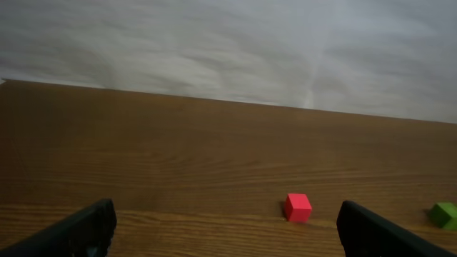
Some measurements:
Fingertips to the red cube at (297,208): how far? Roughly is fine. 9 in
Fingertips to the green cube at (443,211): how far? Roughly is fine. 16 in
